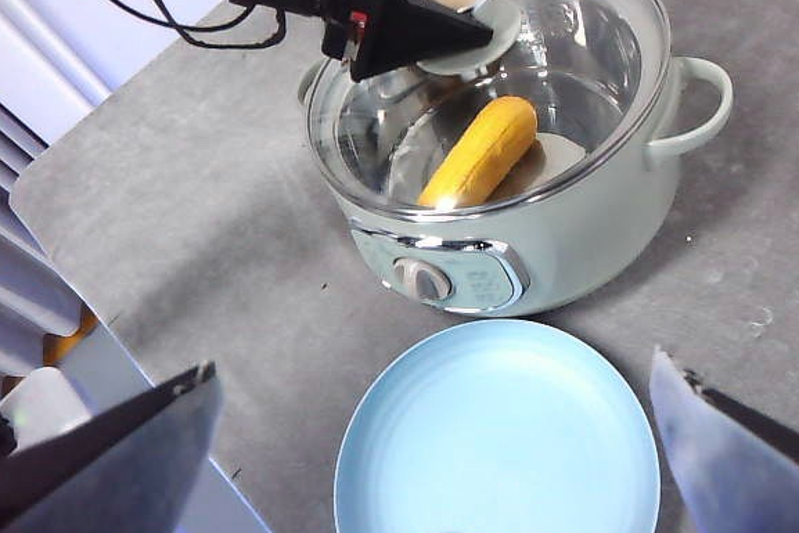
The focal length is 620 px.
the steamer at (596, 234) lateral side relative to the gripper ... right
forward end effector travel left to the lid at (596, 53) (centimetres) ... 35.5
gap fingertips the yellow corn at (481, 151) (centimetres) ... 32.4
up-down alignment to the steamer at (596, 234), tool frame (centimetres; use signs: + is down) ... +5.1
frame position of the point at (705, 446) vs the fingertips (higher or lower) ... lower
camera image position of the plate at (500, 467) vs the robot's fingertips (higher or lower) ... lower
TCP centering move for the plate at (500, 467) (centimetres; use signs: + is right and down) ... [+3.7, +19.3]
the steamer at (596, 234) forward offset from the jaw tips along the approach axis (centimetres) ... 24.1
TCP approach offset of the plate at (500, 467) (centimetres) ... 20.4
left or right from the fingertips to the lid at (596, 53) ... right
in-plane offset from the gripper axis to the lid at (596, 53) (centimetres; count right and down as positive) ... [+11.1, -4.7]
